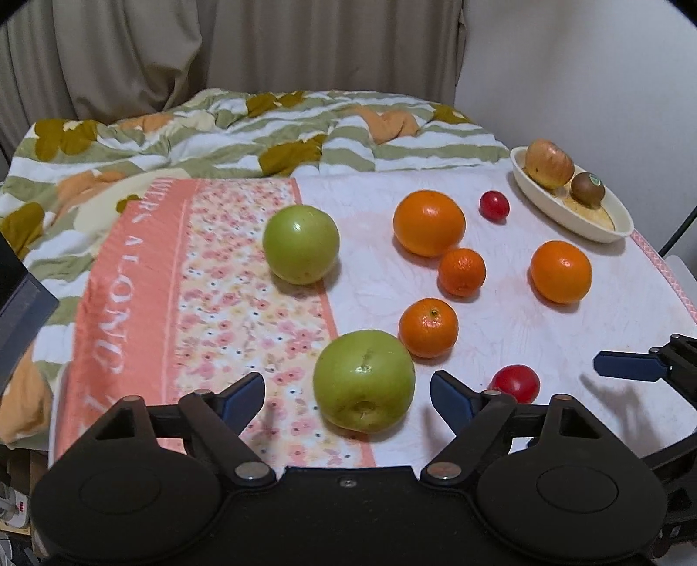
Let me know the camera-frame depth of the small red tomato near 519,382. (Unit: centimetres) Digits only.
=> 17.1
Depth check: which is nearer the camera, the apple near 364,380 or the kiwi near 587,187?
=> apple
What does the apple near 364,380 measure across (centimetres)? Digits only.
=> 5.0
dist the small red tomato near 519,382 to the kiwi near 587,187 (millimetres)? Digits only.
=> 353
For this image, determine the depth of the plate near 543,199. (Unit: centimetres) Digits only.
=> 30.8
